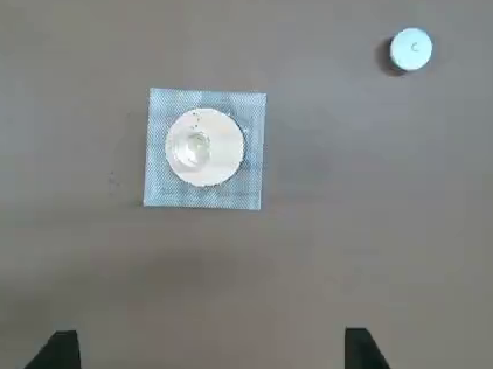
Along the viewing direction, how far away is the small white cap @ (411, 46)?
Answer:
56.2 centimeters
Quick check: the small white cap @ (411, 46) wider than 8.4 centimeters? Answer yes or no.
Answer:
No
